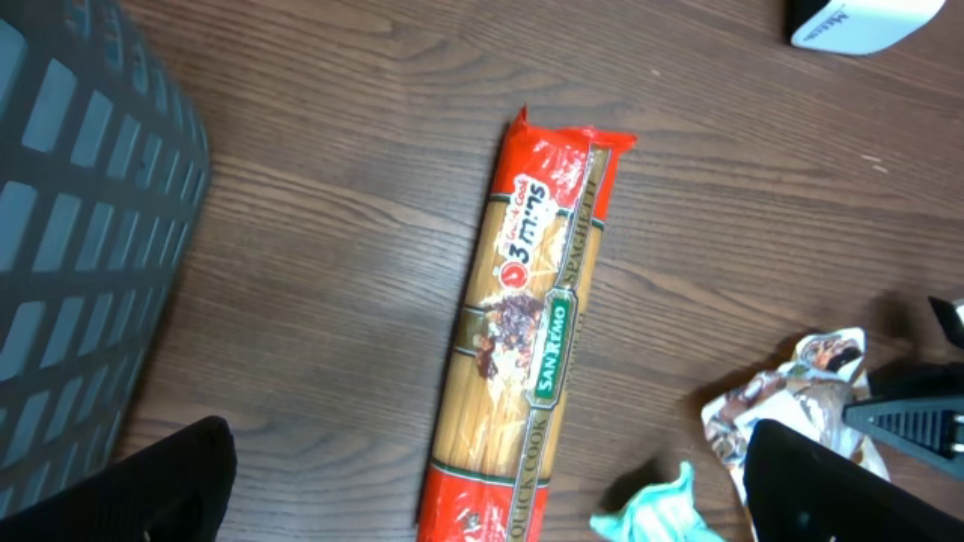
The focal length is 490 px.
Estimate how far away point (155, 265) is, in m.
0.261
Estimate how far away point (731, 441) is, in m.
0.366
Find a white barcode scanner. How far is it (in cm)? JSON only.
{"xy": [851, 27], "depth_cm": 37.0}
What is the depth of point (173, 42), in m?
0.314
